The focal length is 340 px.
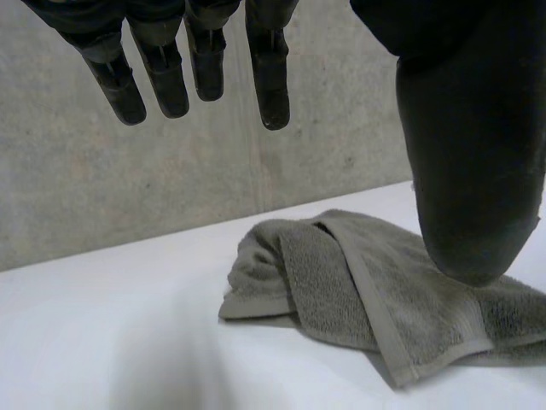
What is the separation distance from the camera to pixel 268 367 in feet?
0.987

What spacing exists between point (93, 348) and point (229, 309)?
149 mm

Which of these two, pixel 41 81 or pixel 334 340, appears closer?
pixel 334 340

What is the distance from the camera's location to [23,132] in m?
0.529

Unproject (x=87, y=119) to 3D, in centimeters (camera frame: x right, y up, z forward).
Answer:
(-31.0, 14.8, 55.4)

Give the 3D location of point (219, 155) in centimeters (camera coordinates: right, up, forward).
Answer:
(-10.4, 10.1, 64.4)

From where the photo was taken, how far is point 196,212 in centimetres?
65.8

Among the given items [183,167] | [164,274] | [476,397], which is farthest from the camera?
[183,167]

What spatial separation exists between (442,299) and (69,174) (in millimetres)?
584

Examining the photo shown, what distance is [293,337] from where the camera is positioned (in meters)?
0.331

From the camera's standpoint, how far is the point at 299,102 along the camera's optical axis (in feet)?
2.190

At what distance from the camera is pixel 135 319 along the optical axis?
0.394 metres

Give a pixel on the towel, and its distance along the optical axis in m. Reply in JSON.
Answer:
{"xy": [366, 282], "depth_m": 0.323}

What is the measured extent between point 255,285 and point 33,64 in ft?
1.593

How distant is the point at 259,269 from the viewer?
372mm

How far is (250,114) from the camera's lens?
0.643 metres

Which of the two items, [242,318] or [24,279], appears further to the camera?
[24,279]

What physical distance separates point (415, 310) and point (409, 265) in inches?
2.87
